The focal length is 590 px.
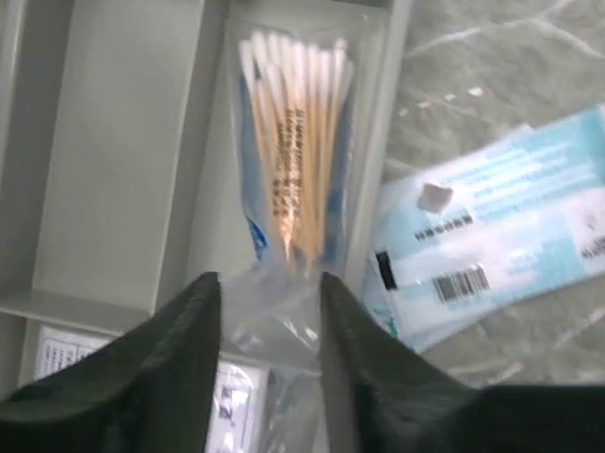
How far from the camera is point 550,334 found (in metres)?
0.235

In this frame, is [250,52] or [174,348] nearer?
[174,348]

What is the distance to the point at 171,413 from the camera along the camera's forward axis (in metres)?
0.089

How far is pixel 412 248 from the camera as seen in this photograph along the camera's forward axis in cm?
23.1

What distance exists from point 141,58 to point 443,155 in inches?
5.12

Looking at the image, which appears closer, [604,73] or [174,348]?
[174,348]

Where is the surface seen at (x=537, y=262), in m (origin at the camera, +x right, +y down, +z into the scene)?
(0.090, 0.014, 0.225)

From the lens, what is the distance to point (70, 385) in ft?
0.256

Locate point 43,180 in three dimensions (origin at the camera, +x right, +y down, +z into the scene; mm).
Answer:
(-110, -20, 244)

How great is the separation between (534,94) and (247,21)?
0.118 meters

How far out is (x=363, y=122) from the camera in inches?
9.21

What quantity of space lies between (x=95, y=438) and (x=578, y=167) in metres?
0.212

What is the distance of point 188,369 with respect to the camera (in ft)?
0.332

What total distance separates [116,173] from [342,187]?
0.311ft

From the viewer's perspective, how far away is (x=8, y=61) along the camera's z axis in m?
0.209

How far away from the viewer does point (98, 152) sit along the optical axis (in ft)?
0.800

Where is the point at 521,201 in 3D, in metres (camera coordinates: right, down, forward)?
(0.084, -0.010, 0.226)

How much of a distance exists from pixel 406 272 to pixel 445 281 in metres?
0.015

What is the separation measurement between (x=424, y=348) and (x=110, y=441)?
19.0 centimetres

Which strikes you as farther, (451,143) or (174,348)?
(451,143)

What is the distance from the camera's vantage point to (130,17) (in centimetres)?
23.9
